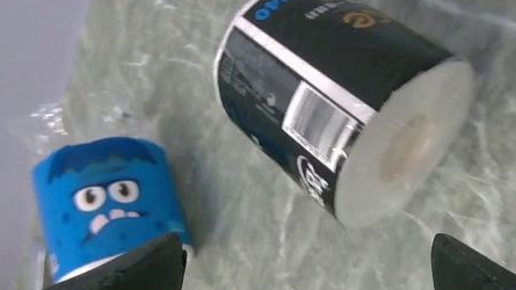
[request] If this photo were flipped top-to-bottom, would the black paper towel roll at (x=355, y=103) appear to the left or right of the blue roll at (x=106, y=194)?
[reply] right
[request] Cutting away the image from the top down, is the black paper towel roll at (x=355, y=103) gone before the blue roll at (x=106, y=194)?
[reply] yes
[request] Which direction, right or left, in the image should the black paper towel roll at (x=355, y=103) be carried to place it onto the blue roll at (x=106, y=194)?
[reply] left
